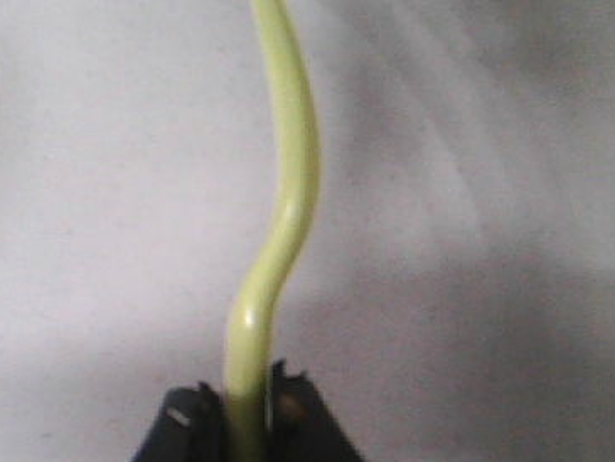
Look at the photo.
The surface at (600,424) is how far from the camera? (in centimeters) Relative to the camera, the surface at (600,424) sits at a depth of 14.6 centimeters.
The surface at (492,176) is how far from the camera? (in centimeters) Relative to the camera, the surface at (492,176) sits at a depth of 15.9 centimeters.
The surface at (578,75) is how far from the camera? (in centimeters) Relative to the camera, the surface at (578,75) sits at a depth of 15.0 centimeters.
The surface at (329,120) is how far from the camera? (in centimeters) Relative to the camera, the surface at (329,120) sits at a depth of 16.2 centimeters.
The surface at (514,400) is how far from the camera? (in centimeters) Relative to the camera, the surface at (514,400) sits at a depth of 15.4 centimeters.
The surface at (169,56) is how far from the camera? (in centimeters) Relative to the camera, the surface at (169,56) sits at a depth of 16.4 centimeters.
